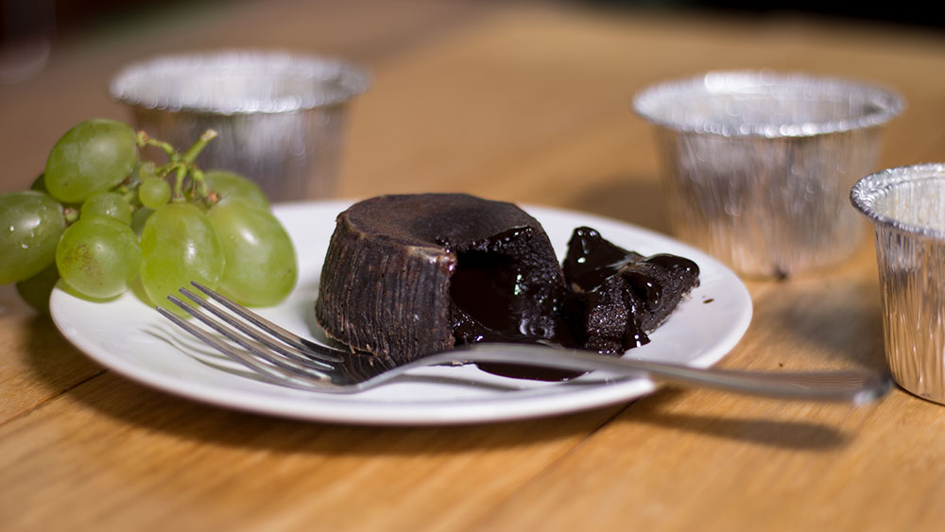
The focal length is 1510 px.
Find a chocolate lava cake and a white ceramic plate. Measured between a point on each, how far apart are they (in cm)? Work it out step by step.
Chocolate lava cake: pixel (483, 282), depth ≈ 41.6 cm
White ceramic plate: pixel (423, 390), depth ≈ 37.8 cm
Offset across the image ≈ 3.1 cm
Depth offset = 41.6 - 37.8 = 3.8 cm
Straight-line distance = √(offset across the image² + depth offset²) = √(3.1² + 3.8²) = 4.9 cm
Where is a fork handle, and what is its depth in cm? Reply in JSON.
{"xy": [707, 378], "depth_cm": 35.2}
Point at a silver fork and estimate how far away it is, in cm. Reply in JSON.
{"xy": [367, 368], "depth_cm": 39.2}
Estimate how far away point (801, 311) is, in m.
0.454
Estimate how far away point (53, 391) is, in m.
0.394
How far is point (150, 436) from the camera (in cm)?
36.7
